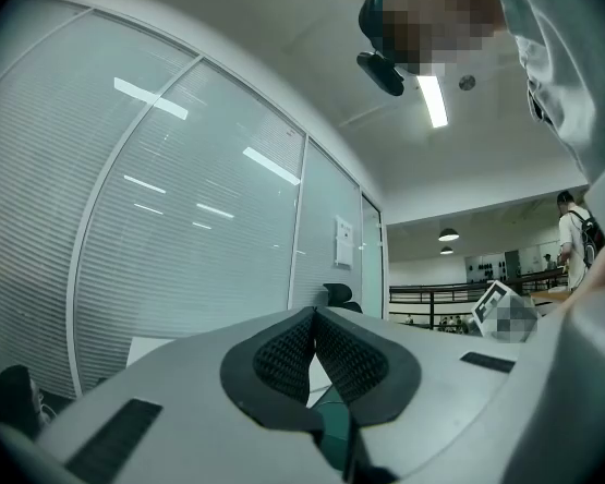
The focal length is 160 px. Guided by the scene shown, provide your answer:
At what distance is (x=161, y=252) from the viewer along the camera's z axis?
2.091 feet

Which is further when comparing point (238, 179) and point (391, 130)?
point (391, 130)

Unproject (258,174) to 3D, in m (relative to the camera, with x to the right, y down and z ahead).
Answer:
(-0.305, -0.459, 1.063)

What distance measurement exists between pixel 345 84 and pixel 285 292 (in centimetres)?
294.0

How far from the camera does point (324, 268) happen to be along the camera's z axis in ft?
4.824

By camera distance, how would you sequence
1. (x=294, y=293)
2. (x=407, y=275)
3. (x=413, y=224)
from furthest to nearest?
1. (x=407, y=275)
2. (x=413, y=224)
3. (x=294, y=293)

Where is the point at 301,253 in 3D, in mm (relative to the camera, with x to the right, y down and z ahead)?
(-9, 90, 1280)

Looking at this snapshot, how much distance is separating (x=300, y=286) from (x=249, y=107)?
1.451 metres

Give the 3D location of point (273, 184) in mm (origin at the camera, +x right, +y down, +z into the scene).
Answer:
(-217, -414, 1142)

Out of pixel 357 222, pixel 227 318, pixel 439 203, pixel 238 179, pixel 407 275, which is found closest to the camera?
pixel 227 318

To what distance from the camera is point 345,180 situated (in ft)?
6.592

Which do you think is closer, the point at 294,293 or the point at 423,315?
the point at 294,293

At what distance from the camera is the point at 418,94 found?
66.06 inches

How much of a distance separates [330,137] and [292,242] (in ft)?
5.114

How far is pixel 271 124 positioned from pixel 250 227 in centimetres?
91.1

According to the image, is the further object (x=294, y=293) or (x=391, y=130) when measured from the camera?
(x=391, y=130)

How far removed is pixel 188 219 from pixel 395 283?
7.382m

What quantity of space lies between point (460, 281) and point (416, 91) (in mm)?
6477

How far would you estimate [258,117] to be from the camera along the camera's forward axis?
1.087 m

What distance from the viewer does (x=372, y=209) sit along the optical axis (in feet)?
9.238

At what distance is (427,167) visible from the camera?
2697 millimetres

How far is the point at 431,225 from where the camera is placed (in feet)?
14.493

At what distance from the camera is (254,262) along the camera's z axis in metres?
0.984
